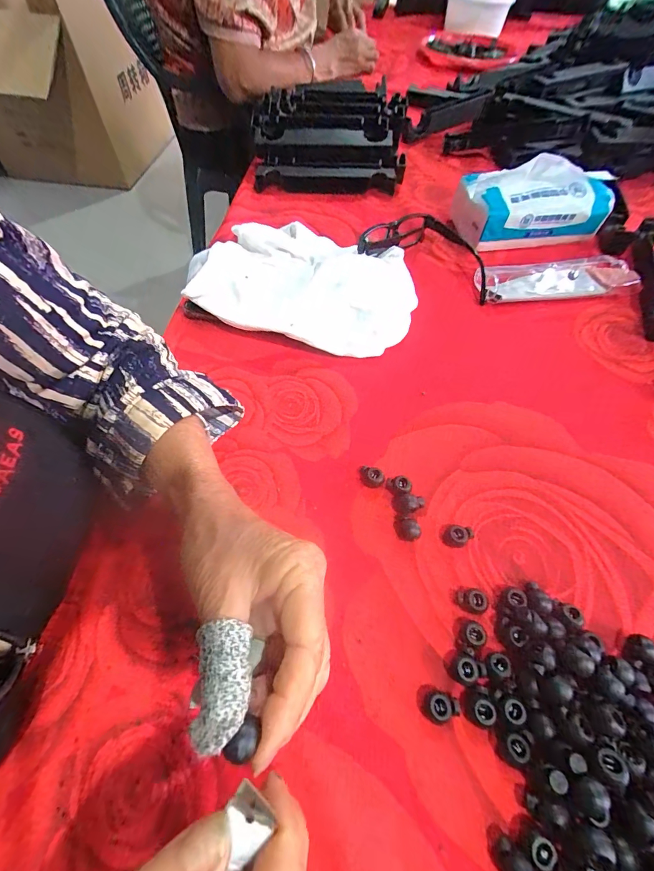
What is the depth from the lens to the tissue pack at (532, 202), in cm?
44.1
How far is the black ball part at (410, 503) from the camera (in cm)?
26.7
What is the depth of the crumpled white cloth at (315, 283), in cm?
38.7
